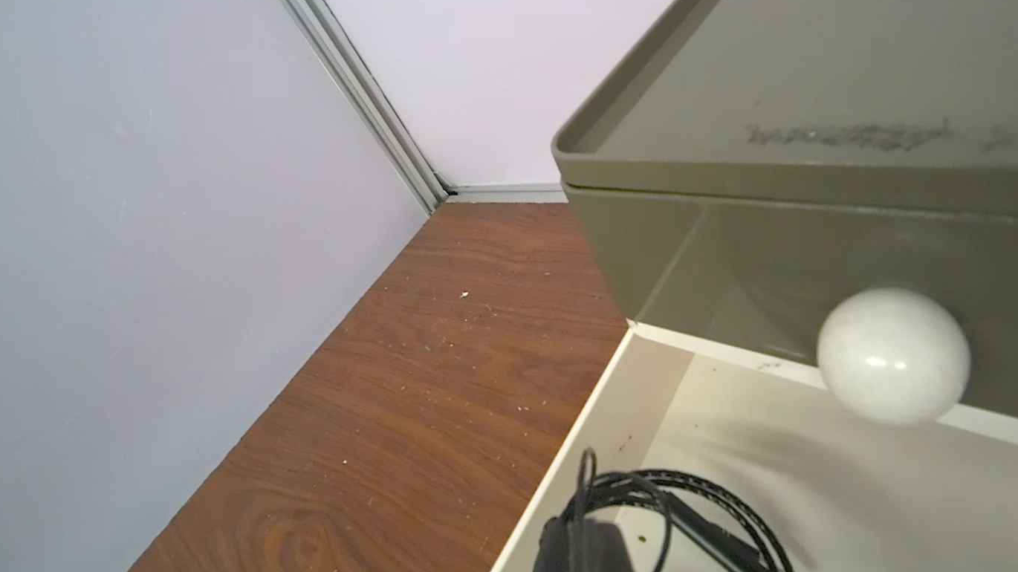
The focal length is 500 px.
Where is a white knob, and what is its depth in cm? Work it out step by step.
Location: (892, 348)
Opposite edges: (886, 424), (900, 288)
Size in the image = sqrt((900 - 886)**2 + (424 - 288)**2) = 137 px
True size ~ 2.9 cm
Distance from the camera = focal length * true size / size in the image = 500 * 2.9 / 137 = 10.6 cm
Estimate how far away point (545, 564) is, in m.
0.077
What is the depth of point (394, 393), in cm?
46.6
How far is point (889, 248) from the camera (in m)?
0.108
